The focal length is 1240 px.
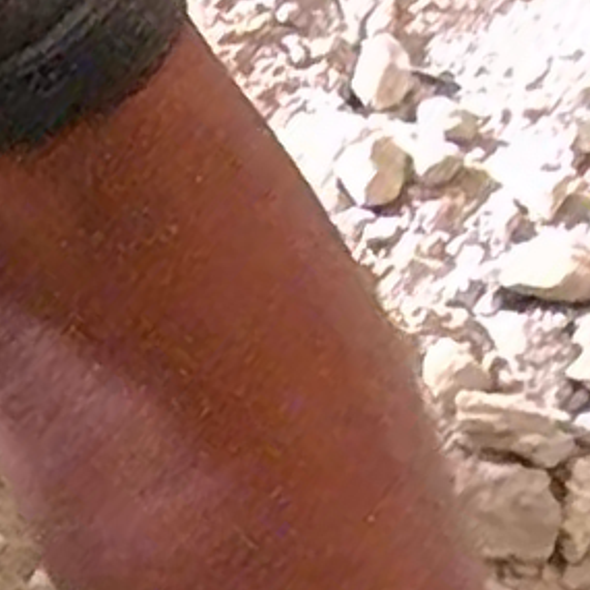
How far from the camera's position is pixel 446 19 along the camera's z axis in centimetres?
69.5

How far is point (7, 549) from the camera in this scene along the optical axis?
0.505m

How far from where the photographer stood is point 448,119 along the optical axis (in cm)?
62.8

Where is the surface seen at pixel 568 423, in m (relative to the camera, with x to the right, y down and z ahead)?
(0.117, 0.055, 0.525)

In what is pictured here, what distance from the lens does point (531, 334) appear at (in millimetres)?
548

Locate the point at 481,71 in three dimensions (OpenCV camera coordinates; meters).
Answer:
(0.102, -0.122, 0.675)

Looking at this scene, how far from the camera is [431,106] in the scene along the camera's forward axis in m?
0.642

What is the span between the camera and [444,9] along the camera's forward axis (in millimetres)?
700

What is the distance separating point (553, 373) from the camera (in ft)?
1.758

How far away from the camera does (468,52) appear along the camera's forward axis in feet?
2.254

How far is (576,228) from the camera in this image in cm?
57.5

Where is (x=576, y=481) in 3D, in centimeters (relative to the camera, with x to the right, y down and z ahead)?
(11.7, 7.8, 51.3)
